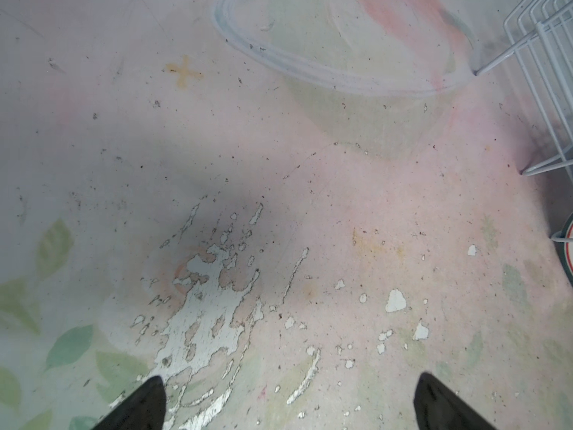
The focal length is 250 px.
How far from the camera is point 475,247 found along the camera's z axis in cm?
24.5

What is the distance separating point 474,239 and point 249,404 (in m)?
0.246

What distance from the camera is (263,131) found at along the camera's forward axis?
0.656ft

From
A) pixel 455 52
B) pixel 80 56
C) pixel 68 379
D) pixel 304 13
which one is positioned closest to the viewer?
pixel 68 379

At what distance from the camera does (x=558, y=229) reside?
11.27 inches

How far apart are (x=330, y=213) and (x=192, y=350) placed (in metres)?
0.135

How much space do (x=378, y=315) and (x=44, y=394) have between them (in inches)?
8.76

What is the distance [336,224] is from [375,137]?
0.277 feet

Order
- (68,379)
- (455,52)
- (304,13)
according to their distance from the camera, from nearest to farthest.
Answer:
(68,379) → (304,13) → (455,52)

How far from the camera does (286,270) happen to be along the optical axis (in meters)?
0.186

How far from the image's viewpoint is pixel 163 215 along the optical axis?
16.9 cm

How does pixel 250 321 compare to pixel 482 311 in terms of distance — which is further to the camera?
pixel 482 311

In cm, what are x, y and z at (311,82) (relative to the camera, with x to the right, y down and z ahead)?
(2.0, -10.0, 22.0)

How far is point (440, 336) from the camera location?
21.7 cm

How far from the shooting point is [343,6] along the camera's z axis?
24.3 cm

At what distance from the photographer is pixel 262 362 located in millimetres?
171

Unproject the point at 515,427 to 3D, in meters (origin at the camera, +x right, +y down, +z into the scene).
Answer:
(0.222, 0.191, 0.226)

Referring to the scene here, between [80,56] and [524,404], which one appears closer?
[80,56]

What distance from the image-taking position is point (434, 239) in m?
0.232

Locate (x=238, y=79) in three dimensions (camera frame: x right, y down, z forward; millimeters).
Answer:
(-37, -93, 201)

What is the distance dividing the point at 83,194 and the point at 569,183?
48.3 centimetres

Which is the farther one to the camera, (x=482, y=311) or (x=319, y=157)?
(x=482, y=311)

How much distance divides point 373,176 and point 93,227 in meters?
0.208
